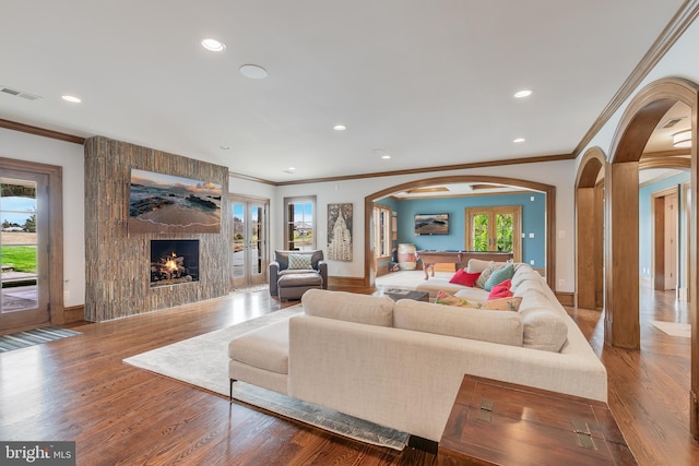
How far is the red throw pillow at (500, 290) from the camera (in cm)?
354.7
